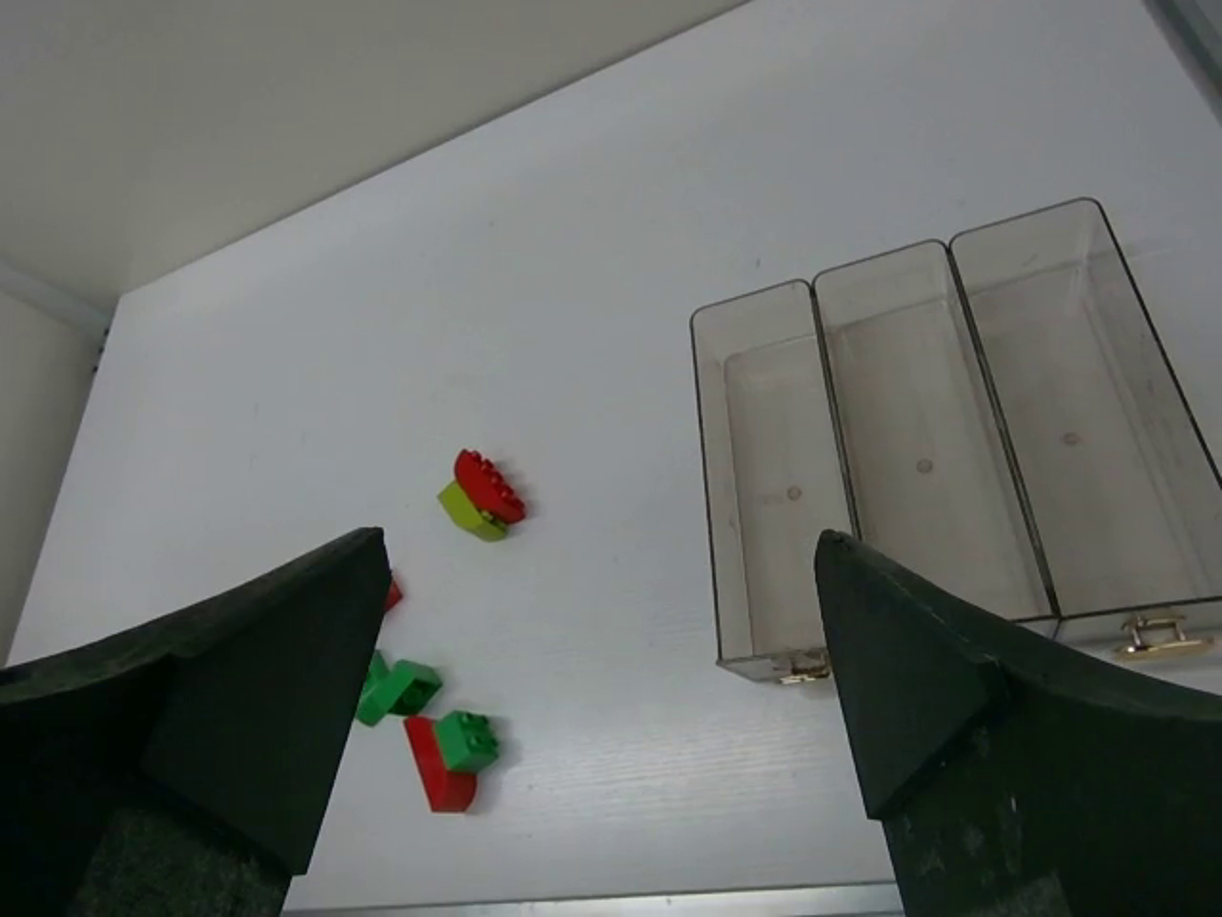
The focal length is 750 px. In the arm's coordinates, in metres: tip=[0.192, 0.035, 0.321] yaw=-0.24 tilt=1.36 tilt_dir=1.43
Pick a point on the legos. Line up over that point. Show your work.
Legos: pixel (482, 497)
Going straight down, the gripper lands at: (870, 723)
Error right in the image ≈ -0.241 m
Error up in the image ≈ 0.159 m
Image right, in the arm's axes = (cos(yaw), sin(yaw)) = (cos(-0.24), sin(-0.24)) = (0.971, -0.238)
Image up, in the arm's axes = (-sin(yaw), cos(yaw)) = (0.238, 0.971)
Move = error right · image right + error up · image up = -0.241 · (0.971, -0.238) + 0.159 · (0.238, 0.971) = (-0.196, 0.212) m
Target = tip + move = (0.192, 0.035) + (-0.196, 0.212) = (-0.004, 0.247) m
Distance to move = √((-0.196)² + 0.212²) = 0.289 m
Lined up already (within 0.02 m)? 0.289 ≥ 0.02, so no
